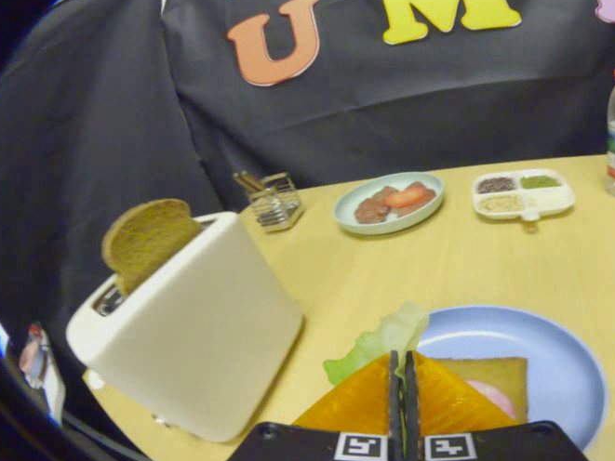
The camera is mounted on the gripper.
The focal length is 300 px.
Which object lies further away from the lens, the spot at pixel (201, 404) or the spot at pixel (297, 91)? spot at pixel (297, 91)
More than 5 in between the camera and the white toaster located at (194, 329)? yes
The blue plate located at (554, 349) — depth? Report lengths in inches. 6.1
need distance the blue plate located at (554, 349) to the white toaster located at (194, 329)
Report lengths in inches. 11.0
